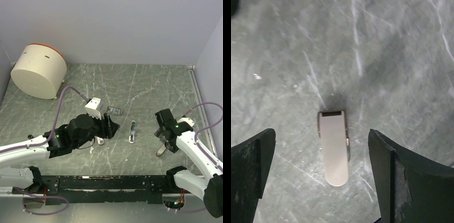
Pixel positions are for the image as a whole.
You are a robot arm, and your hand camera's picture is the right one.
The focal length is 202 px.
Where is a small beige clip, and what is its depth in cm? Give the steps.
Pixel: (333, 148)
Edge pixels: (330, 111), (339, 186)
Apparent size = sqrt((339 - 330)^2 + (186 - 111)^2) = 76 px
Physical size: about 6.9 cm
Depth = focal length * physical size / apparent size = 202 * 6.9 / 76 = 18.3 cm
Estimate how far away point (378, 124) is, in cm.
20.5
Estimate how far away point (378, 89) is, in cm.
19.3
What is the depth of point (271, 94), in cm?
20.0
